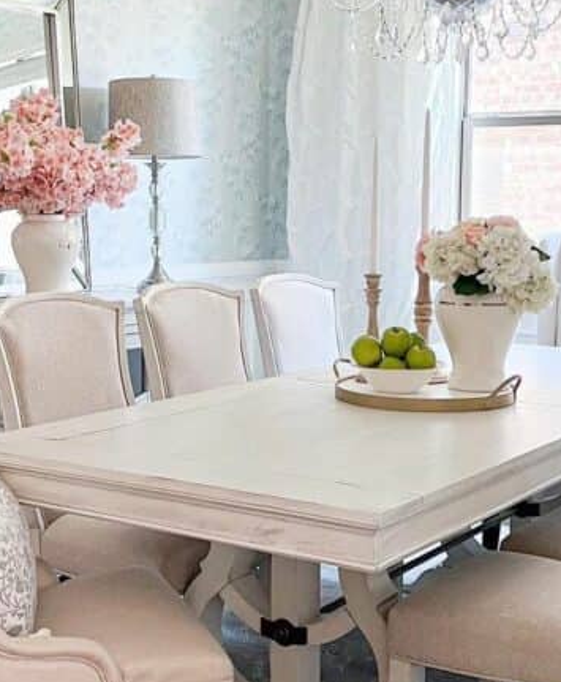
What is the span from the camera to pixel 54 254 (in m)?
3.74

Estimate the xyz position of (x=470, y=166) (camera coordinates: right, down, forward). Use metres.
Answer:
(0.80, -0.74, 5.14)

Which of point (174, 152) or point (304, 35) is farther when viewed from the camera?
point (304, 35)

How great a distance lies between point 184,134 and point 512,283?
74.8 inches

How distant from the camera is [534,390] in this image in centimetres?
307

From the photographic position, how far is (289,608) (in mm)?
2548

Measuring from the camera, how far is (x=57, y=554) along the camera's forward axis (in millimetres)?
2823

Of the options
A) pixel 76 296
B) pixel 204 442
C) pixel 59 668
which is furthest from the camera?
pixel 76 296

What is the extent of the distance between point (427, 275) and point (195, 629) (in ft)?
3.76

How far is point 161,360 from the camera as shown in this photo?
321 cm

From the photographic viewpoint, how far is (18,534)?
2077 mm

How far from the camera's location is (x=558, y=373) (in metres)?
3.36

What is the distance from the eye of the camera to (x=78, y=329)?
2989mm

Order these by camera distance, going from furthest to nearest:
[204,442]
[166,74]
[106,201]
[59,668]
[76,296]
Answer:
[166,74] > [106,201] > [76,296] > [204,442] > [59,668]

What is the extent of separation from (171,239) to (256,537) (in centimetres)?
303

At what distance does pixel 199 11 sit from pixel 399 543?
3.49m

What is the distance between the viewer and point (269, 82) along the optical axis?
17.7ft

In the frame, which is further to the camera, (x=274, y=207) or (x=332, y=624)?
(x=274, y=207)

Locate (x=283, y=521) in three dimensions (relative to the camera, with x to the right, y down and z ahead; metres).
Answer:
(0.01, 0.28, 1.92)

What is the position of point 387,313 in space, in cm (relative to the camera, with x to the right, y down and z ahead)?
(45, -12, 512)

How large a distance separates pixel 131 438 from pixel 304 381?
2.89 ft

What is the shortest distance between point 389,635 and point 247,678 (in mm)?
861

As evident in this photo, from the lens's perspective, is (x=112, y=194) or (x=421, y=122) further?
(x=421, y=122)
